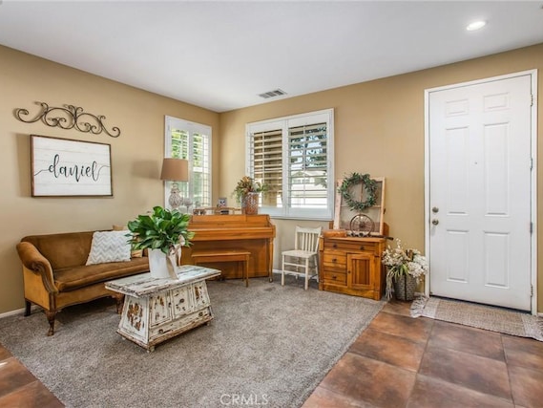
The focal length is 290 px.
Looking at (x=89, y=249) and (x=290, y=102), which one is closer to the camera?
(x=89, y=249)

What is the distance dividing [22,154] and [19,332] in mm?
1782

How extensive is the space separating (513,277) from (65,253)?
4765 millimetres

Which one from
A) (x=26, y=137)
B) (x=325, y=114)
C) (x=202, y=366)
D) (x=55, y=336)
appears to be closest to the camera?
(x=202, y=366)

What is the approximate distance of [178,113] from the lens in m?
4.64

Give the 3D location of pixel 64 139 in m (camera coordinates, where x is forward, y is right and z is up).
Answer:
(3.35, -2.38, 0.75)

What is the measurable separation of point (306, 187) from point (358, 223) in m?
0.95

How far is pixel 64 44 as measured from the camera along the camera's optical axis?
2919 mm

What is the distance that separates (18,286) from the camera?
121 inches

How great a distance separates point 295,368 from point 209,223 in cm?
244

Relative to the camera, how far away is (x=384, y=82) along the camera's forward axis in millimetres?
3754

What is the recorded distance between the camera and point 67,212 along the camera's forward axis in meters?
3.40

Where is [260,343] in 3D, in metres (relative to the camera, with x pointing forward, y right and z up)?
(2.40, -0.09, -1.15)

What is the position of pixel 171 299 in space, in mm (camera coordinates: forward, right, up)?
(2421, -834, -795)

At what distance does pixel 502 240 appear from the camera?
308 cm

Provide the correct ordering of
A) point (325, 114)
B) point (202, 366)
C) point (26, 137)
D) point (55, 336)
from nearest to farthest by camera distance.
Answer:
point (202, 366) < point (55, 336) < point (26, 137) < point (325, 114)

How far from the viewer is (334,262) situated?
3.64 m

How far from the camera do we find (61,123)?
132 inches

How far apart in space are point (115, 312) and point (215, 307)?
102 centimetres

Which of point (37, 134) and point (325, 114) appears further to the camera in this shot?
point (325, 114)

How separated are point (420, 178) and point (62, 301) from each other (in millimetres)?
4001

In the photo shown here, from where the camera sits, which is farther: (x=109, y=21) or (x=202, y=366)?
(x=109, y=21)

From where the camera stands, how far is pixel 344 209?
4.02 m
